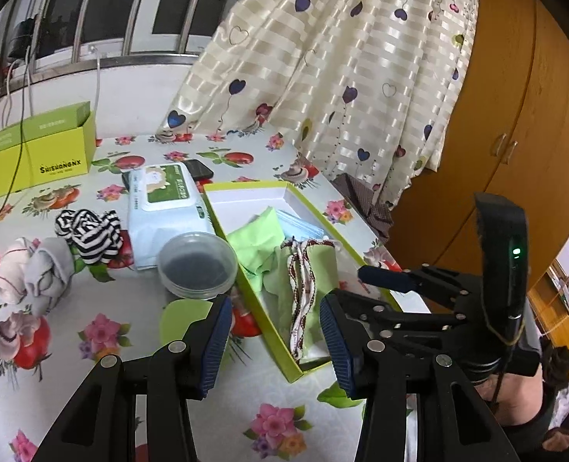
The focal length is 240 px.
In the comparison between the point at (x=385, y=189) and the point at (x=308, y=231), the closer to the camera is the point at (x=308, y=231).
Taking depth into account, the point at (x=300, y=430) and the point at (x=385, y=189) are 38 inches apart.
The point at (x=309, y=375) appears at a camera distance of 8 inches.
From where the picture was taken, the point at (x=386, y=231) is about 29 inches away.
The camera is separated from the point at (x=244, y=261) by 11 inches.
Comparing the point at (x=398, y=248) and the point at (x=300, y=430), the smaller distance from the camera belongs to the point at (x=300, y=430).
